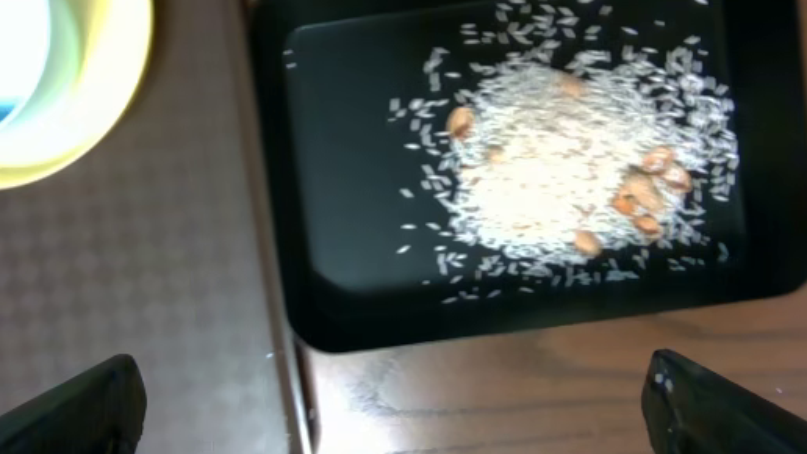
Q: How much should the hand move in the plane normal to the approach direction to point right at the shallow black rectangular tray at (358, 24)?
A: 1.5 cm to the left / 4.9 cm up
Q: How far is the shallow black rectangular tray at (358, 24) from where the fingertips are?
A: 23.7 cm
